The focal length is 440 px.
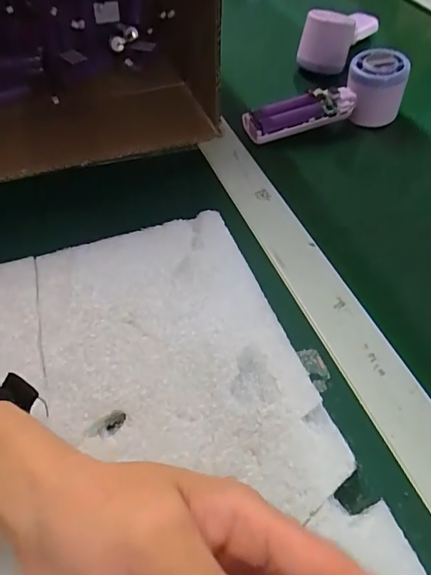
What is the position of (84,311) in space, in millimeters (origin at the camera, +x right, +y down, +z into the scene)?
(-85, 15, 287)

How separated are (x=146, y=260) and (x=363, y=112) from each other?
28.9 cm

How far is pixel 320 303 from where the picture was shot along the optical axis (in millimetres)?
314

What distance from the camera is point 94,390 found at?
254mm

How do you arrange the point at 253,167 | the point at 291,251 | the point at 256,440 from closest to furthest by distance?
the point at 256,440
the point at 291,251
the point at 253,167

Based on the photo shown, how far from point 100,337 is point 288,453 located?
0.429 ft

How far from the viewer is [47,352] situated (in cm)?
26.8

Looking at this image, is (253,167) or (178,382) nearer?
(178,382)

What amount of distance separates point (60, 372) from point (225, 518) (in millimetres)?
144

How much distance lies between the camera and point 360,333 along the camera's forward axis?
0.295 meters

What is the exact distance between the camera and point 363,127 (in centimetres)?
45.9

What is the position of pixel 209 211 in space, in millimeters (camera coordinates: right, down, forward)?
(-5, -60, 345)

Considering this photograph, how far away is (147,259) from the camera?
12.44 inches

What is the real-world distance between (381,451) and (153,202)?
0.234 metres

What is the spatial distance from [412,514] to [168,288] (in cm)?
19.2

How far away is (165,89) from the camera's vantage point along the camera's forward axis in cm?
48.1

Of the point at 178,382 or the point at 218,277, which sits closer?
the point at 178,382

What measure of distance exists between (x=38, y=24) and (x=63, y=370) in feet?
1.251

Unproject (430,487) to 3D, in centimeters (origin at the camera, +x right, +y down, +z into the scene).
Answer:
(11.6, 10.8, 23.8)

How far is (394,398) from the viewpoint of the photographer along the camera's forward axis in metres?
0.269

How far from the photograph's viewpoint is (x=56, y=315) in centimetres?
28.6

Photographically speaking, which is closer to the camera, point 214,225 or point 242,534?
point 242,534

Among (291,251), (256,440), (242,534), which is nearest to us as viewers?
(242,534)
